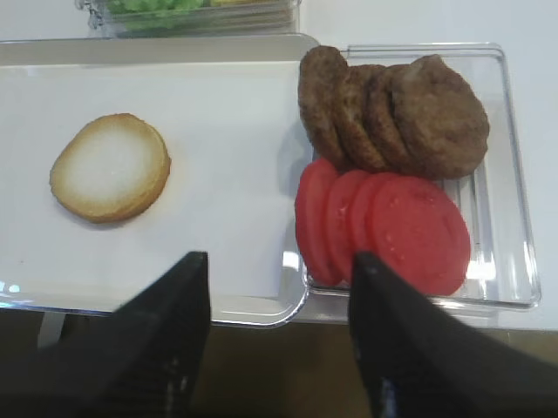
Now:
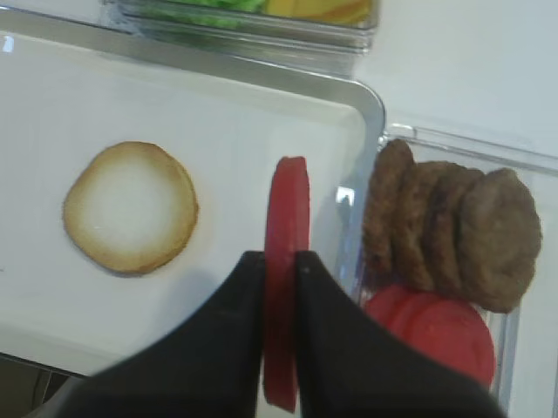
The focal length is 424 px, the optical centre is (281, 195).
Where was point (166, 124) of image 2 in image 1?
[140, 104]
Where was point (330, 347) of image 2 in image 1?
on the gripper
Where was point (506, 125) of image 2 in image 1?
[437, 49]
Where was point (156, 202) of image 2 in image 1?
[130, 156]
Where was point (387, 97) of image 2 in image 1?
hidden
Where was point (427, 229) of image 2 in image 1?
[364, 106]
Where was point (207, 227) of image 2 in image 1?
[180, 175]
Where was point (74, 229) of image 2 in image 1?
[59, 188]
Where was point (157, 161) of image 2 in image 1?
[130, 124]
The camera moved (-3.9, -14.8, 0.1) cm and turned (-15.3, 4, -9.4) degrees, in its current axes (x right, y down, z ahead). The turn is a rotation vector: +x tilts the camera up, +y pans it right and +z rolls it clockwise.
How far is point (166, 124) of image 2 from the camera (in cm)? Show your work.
Match in image 1: (140, 104)
Lens distortion: small
Without the rotation = (140, 104) rotated by (15.3, -4, 9.4) degrees = (118, -58)
Disparity in y = -58 − 124 = -182 px
Pixels from centre = -58 − 195 = -253 px
Depth = (focal length × move down − pixels from centre × move ahead) ÷ disparity = (424 × (-14.8) − (-253) × 0.1) ÷ (-182) = (-6275.2 − (-25.3)) ÷ (-182) = -6249.9 ÷ (-182) = 34.3 cm
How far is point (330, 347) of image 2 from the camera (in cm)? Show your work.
Match in image 1: it moves with the camera, so can't triangulate
Depth ≈ 7.0 cm
